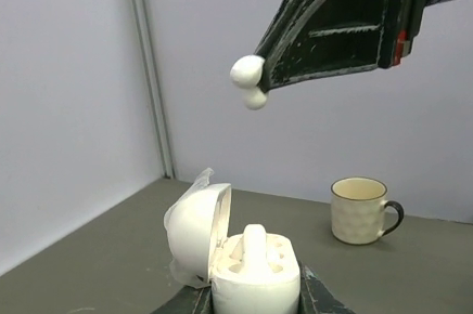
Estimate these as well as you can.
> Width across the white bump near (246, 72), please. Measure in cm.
1.6 cm
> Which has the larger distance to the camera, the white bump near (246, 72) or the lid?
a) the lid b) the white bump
b) the white bump
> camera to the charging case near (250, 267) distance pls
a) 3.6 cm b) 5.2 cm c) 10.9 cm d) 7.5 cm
c) 10.9 cm
